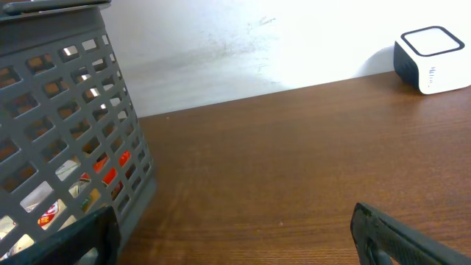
The fingertips would draw level with the grey basket at (69, 118) after a forward move of 14.4 centimeters.
In the photo, the grey basket at (69, 118) is found to the left of the gripper.
